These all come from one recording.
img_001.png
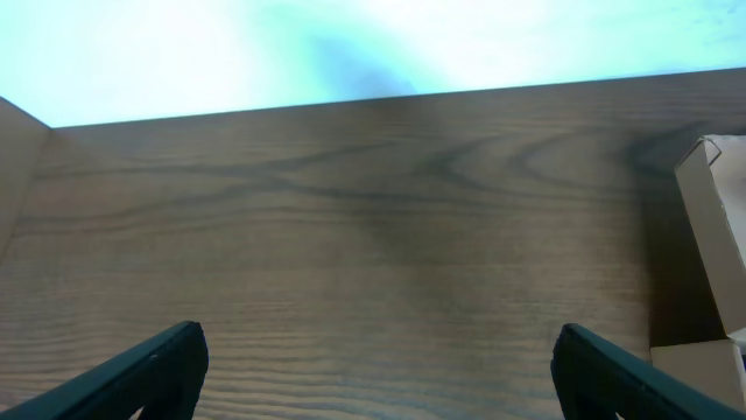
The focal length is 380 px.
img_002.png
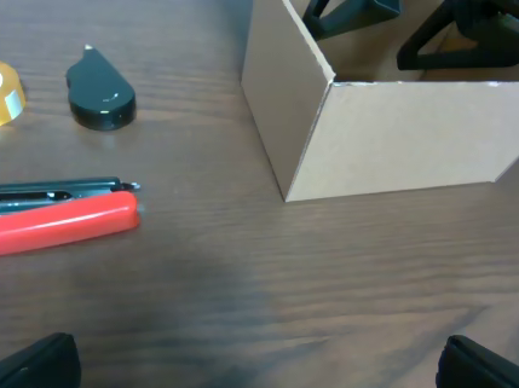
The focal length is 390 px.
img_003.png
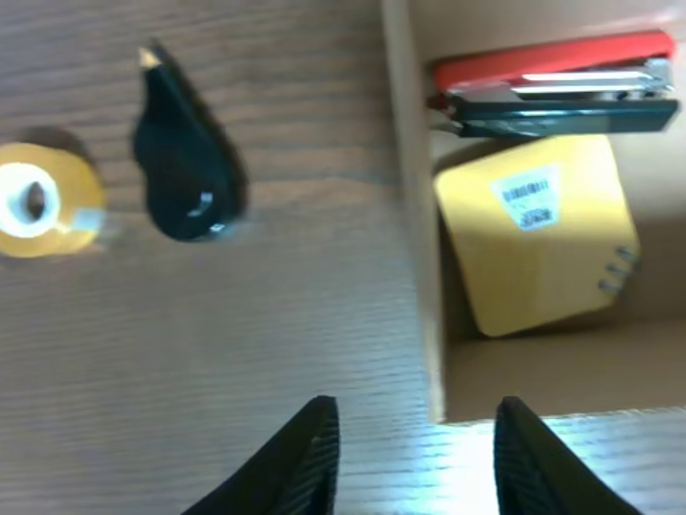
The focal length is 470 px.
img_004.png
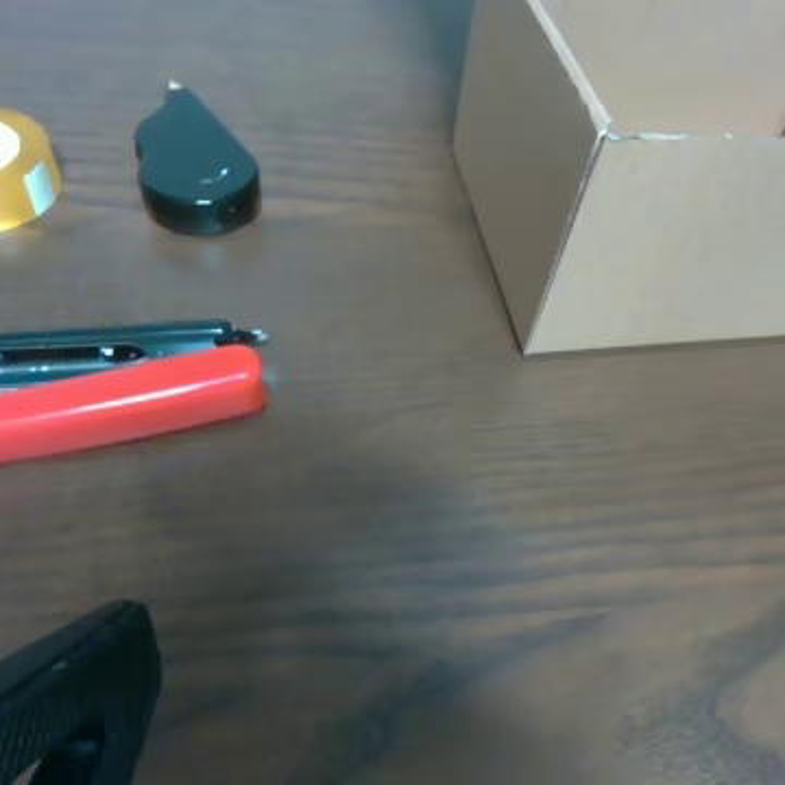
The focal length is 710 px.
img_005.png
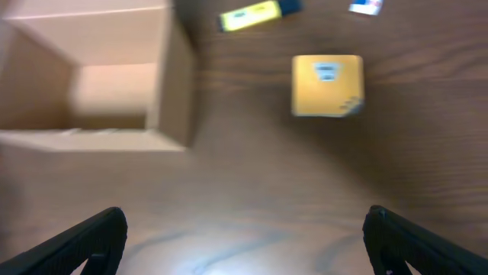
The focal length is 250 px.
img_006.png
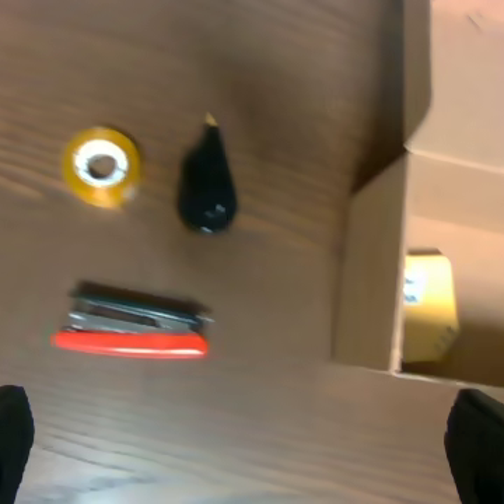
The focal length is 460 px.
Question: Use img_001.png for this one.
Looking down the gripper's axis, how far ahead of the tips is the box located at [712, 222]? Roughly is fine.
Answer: About 16 cm.

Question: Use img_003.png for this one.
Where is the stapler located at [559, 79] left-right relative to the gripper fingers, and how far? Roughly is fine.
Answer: 6 cm to the right.

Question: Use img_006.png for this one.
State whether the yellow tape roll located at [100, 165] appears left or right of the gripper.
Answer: Left.

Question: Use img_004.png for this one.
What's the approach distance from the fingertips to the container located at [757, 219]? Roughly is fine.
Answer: About 17 cm.

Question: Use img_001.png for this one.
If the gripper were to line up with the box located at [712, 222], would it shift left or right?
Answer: Right.

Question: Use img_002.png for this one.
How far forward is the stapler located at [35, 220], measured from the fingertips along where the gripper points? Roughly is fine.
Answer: About 12 cm.

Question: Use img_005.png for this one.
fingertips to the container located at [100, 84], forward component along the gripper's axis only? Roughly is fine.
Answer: About 28 cm.

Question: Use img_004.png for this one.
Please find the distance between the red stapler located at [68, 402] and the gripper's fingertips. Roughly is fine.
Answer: About 17 cm.

